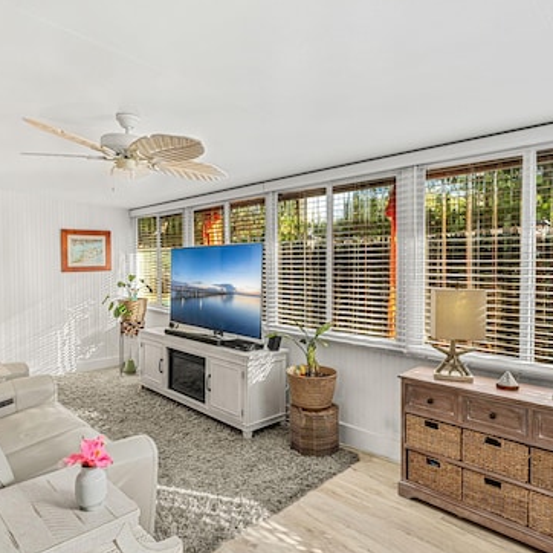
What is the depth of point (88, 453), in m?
1.554
